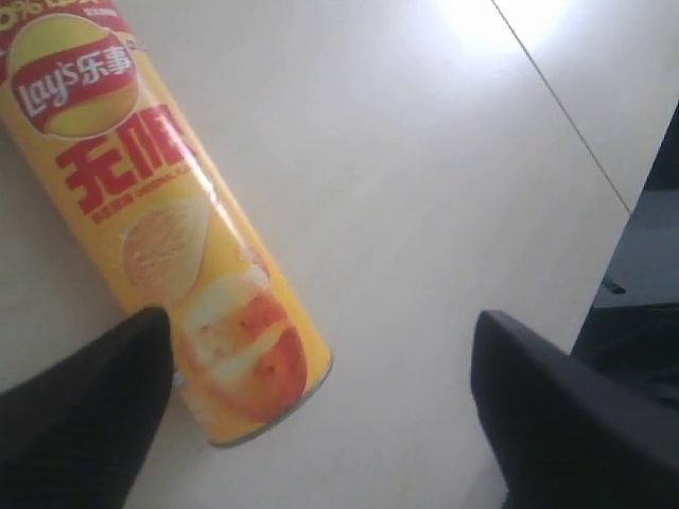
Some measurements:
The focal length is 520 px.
Estimate depth: the tube seen at (159, 211). Answer: 0.206 m.
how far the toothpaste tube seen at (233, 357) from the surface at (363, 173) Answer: Toothpaste tube not visible.
